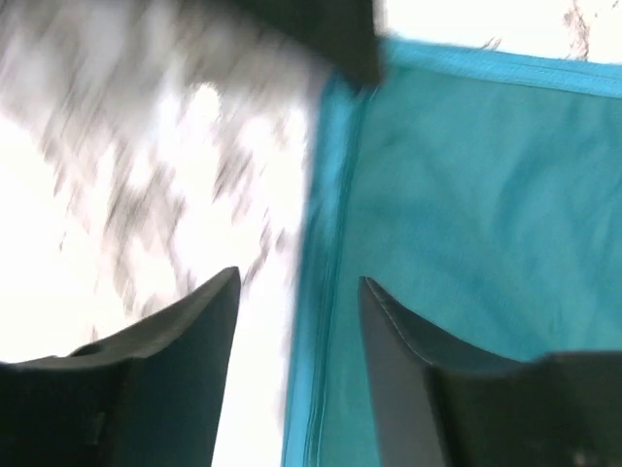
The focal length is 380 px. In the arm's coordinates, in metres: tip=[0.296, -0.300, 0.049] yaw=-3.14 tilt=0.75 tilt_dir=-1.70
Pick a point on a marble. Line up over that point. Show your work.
Marble: pixel (158, 117)
Spot straight below the gripper: (292, 269)
Error right in the image ≈ -0.056 m
Error up in the image ≈ 0.068 m
Image right, in the arm's axes = (cos(yaw), sin(yaw)) = (cos(-3.14), sin(-3.14)) = (-1.000, -0.002)
Image up, in the arm's axes = (-sin(yaw), cos(yaw)) = (0.002, -1.000)
Move = error right · image right + error up · image up = -0.056 · (-1.000, -0.002) + 0.068 · (0.002, -1.000) = (0.056, -0.068) m
Target = tip + move = (0.296, -0.300) + (0.056, -0.068) = (0.352, -0.368) m
Length of the move = √(0.056² + (-0.068)²) = 0.088 m
Lined up to begin with (within 0.02 m)? 0.088 ≥ 0.02, so no
